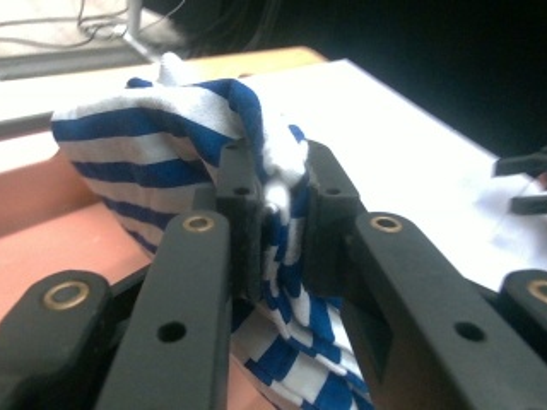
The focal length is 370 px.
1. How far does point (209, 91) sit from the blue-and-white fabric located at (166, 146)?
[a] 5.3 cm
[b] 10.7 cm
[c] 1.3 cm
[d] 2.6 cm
d
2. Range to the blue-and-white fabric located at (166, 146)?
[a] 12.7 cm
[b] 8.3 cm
a
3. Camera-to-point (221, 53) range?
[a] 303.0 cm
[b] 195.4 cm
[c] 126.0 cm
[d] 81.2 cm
b
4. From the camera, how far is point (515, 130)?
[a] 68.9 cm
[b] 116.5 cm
b
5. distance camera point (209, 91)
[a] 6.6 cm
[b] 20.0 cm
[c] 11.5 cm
c
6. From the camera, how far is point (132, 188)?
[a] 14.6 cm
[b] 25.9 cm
a
